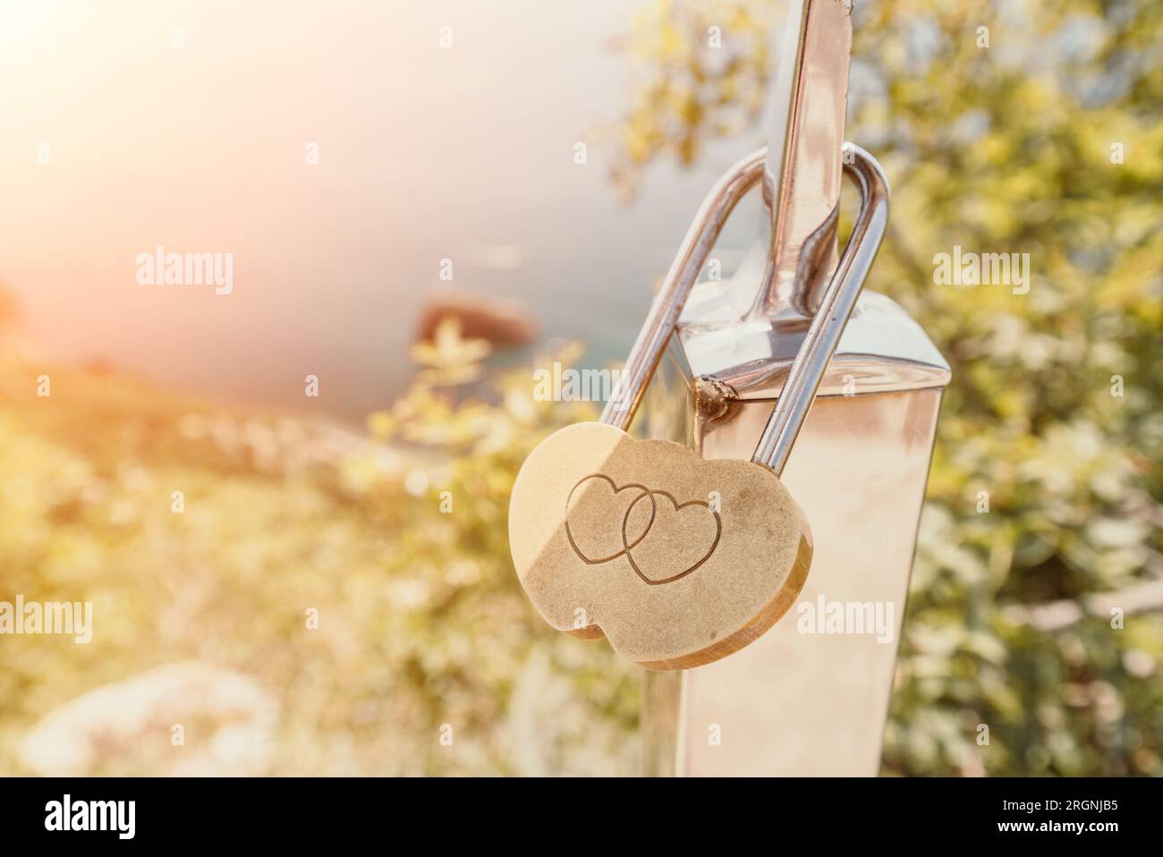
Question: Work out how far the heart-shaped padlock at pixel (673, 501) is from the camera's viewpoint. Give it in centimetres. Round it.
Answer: The depth is 22 cm.

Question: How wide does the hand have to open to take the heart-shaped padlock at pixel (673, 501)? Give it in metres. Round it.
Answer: I'd put it at 0.05 m.

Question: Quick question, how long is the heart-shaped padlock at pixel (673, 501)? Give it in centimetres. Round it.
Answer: 10 cm end to end.

